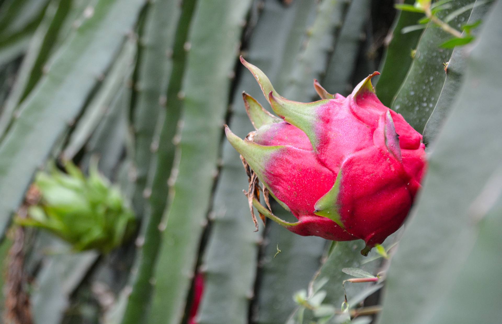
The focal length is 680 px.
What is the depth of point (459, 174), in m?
0.29
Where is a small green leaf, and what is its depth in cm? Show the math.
Position in the image: (357, 273)
Opposite edges: (342, 269), (375, 276)
Span in the image = √((375 - 342)² + (276 - 269)²) = 34 px
True span ≈ 2.1 cm
Depth = focal length × true span / span in the image = 680 × 2.1 / 34 = 42.0 cm
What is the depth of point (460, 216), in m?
0.28
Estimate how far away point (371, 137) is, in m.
0.38
